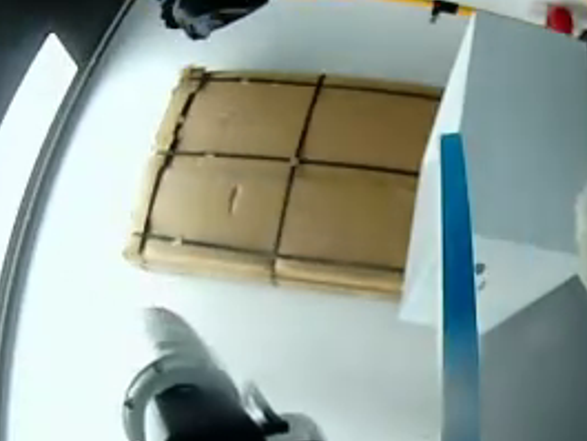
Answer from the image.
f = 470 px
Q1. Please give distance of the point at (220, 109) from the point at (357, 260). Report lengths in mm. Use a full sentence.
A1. A straight line from the point at (220, 109) to the point at (357, 260) would be 833 millimetres long.

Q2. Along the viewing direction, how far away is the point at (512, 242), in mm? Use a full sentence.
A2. Relative to the camera, the point at (512, 242) sits at a depth of 365 millimetres.

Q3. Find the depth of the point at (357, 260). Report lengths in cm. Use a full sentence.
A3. Relative to the camera, the point at (357, 260) sits at a depth of 150 centimetres.

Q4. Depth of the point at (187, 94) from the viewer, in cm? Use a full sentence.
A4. From the viewpoint of this photo, the point at (187, 94) is 188 centimetres away.

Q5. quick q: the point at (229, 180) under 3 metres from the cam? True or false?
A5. True

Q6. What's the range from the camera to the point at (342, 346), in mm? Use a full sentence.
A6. The camera sees the point at (342, 346) at a depth of 1521 millimetres.

